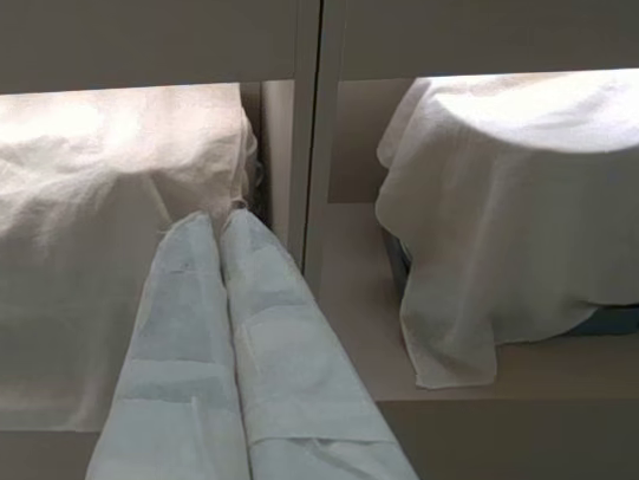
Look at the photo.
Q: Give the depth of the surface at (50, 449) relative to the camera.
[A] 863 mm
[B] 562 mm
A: A
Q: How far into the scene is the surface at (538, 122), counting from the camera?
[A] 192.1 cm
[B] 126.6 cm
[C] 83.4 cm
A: C
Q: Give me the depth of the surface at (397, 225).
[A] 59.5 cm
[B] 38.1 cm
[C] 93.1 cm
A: C
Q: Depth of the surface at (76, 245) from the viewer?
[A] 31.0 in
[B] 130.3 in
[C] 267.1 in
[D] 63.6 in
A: A
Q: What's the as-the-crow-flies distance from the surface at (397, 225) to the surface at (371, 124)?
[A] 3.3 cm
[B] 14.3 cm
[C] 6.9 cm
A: B
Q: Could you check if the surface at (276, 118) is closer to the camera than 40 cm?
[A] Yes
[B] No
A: B
